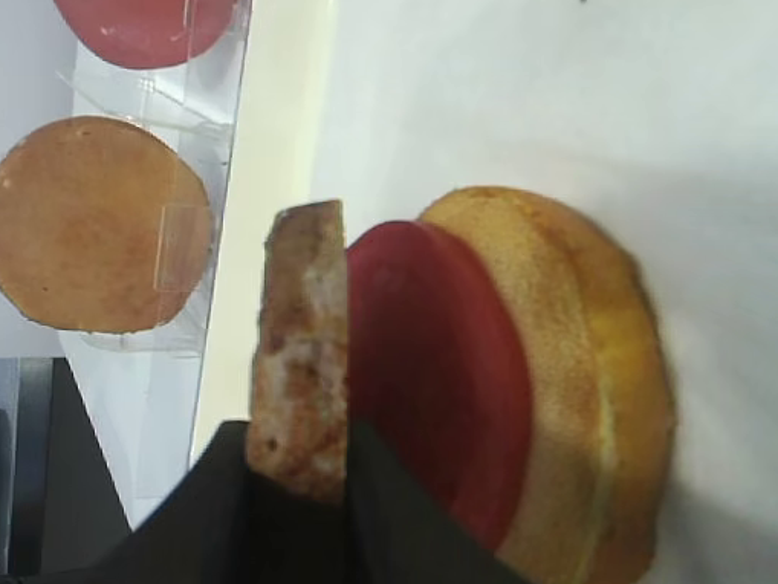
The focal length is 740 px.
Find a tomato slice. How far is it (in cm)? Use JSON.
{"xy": [130, 11], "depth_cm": 30.1}
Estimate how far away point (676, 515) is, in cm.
13.0
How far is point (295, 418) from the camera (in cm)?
9.8
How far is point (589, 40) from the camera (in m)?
0.149
